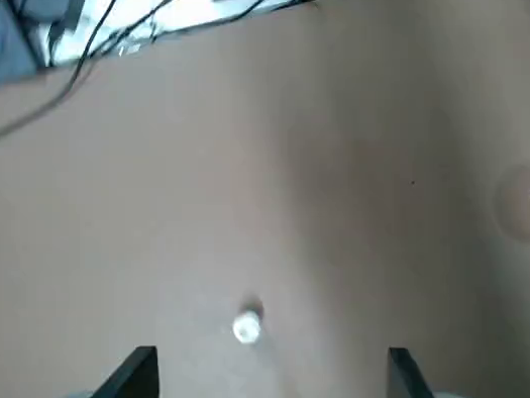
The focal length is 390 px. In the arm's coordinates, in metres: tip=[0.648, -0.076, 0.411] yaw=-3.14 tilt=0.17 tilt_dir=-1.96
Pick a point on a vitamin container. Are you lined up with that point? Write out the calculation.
Vitamin container: pixel (245, 326)
Going straight down, the gripper lands at: (276, 270)
Offset right in the image ≈ -0.041 m
Offset up in the image ≈ -0.070 m
Image right, in the arm's axes = (cos(yaw), sin(yaw)) = (cos(-3.14), sin(-3.14)) = (-1.000, -0.002)
Image up, in the arm's axes = (-sin(yaw), cos(yaw)) = (0.002, -1.000)
Move = offset right · image right + offset up · image up = -0.041 · (-1.000, -0.002) + (-0.070) · (0.002, -1.000) = (0.041, 0.070) m
Goal = tip + move = (0.648, -0.076) + (0.041, 0.070) = (0.689, -0.006) m
Length of the move = √(0.041² + 0.070²) = 0.081 m
Lined up (within 0.02 m)? 0.081 ≥ 0.02, so no
